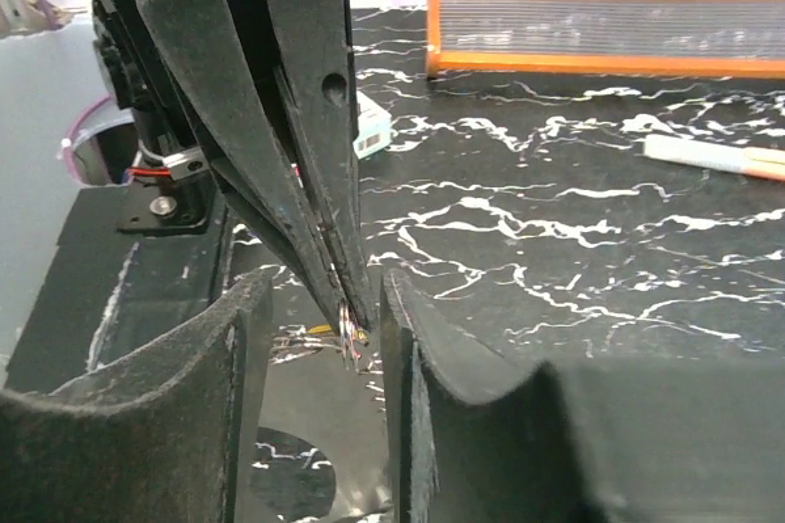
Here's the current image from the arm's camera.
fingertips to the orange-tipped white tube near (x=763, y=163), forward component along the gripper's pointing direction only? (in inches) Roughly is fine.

around 9 in

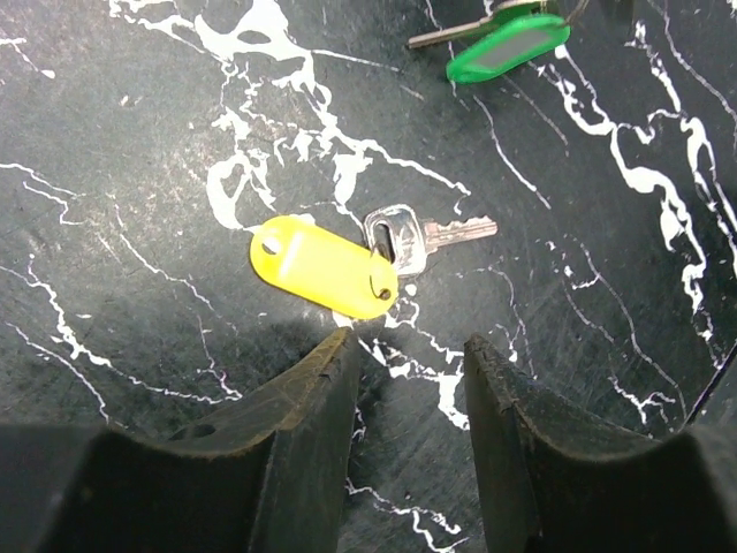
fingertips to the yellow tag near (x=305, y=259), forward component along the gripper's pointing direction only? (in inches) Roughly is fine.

around 1 in

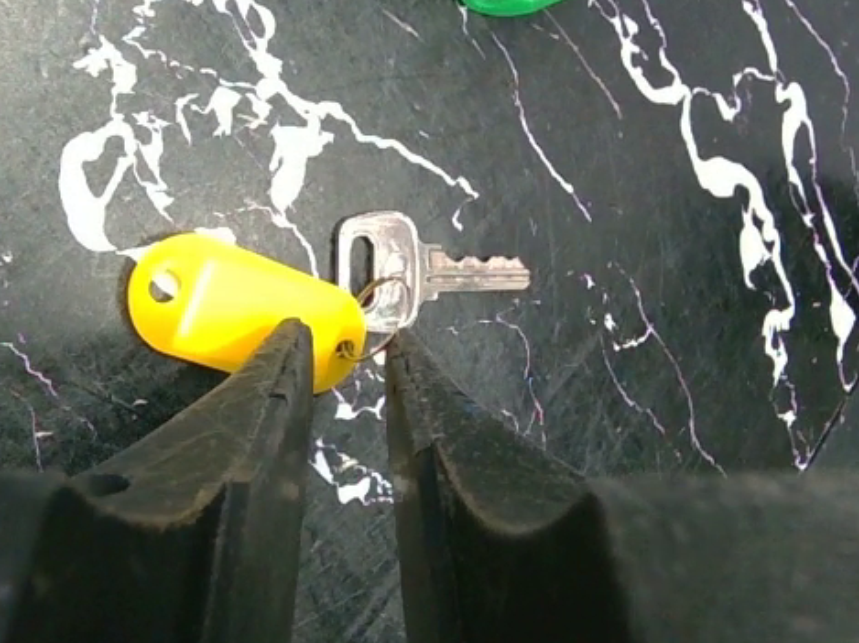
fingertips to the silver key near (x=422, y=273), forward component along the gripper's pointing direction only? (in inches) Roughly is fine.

around 1 in

